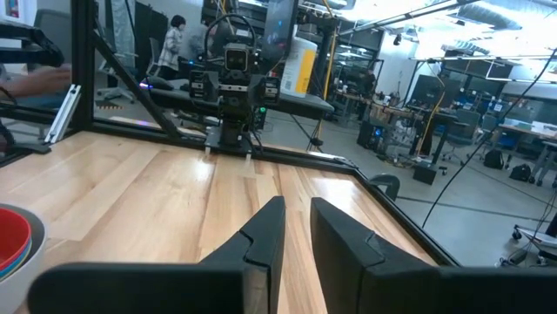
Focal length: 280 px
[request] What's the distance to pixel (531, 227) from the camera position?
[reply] It's 3.12 m away.
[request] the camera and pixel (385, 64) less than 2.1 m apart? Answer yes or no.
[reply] No
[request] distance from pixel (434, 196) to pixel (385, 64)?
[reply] Around 2.70 m.
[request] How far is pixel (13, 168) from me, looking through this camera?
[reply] Looks like 0.46 m.
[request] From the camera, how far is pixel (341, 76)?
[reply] I'd say 5.26 m.
